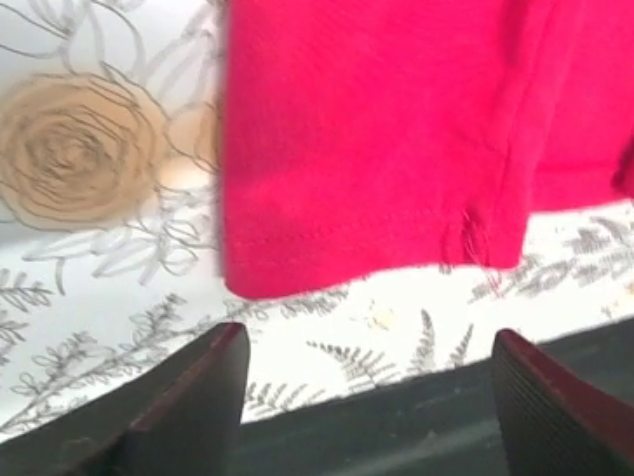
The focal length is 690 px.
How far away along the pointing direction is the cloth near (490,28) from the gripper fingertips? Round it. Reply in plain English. The remaining forward travel before the fingers are even with the cloth near (490,28) is 0.07 m.
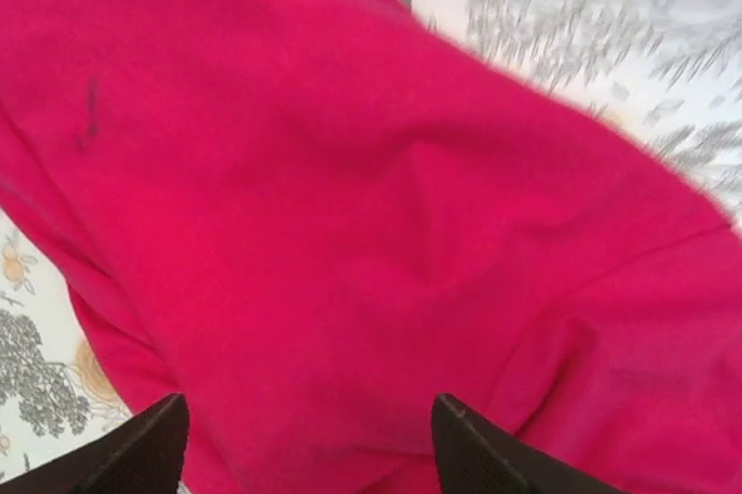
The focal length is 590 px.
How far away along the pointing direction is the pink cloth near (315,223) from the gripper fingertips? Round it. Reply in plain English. The remaining forward travel before the fingers are even with the pink cloth near (315,223) is 0.11 m.
